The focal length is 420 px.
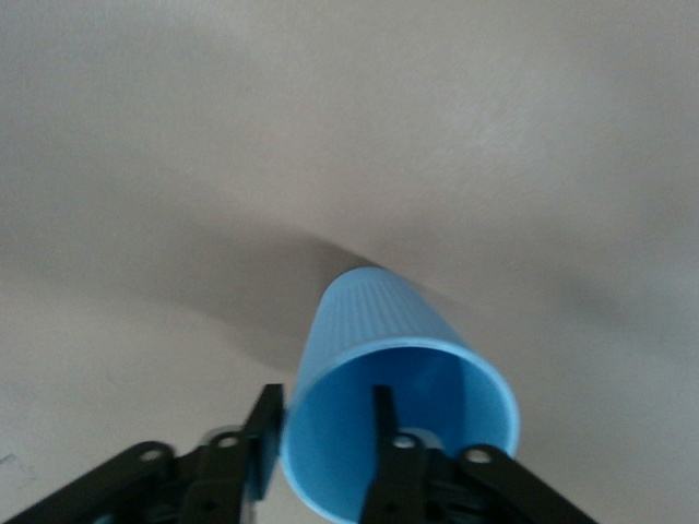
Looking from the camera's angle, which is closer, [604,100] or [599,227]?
[604,100]

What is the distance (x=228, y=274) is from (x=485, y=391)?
0.453 feet

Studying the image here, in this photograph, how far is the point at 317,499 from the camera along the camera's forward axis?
143 mm

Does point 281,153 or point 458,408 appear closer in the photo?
point 458,408

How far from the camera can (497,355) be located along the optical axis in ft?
0.804

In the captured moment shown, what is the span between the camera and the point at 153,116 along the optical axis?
0.637ft

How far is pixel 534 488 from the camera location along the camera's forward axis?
9.7cm

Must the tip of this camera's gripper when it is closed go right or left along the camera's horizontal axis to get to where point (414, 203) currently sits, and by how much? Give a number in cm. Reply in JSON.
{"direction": "right", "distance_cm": 4.1}

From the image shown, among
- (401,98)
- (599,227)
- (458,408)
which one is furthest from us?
(599,227)

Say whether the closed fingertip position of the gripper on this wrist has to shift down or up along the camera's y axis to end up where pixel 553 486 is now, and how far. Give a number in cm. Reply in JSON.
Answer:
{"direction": "down", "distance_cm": 8.5}

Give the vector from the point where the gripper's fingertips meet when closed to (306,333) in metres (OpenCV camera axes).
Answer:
(-0.016, -0.025, 0.071)

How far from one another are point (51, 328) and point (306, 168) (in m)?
0.165

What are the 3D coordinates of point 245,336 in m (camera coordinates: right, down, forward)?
(-0.060, 0.039, 0.235)

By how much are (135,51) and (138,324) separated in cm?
13.6

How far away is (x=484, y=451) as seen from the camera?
10.9cm

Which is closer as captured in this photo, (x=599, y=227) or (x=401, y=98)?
(x=401, y=98)

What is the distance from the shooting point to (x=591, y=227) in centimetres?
22.0

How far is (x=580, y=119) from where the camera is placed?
20.2 centimetres

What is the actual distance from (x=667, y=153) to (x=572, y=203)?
0.051 metres

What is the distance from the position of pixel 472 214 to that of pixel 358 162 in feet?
0.209

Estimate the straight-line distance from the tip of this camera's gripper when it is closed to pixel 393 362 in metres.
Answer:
0.074

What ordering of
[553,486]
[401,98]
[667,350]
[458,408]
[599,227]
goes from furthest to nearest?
1. [553,486]
2. [667,350]
3. [599,227]
4. [401,98]
5. [458,408]

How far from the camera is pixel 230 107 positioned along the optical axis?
7.64 inches

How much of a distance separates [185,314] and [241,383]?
5.2cm

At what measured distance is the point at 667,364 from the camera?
252mm

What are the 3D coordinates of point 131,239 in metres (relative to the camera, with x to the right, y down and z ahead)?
(-0.112, -0.014, 0.214)

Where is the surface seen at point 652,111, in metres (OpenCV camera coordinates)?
(0.144, -0.074, 0.202)
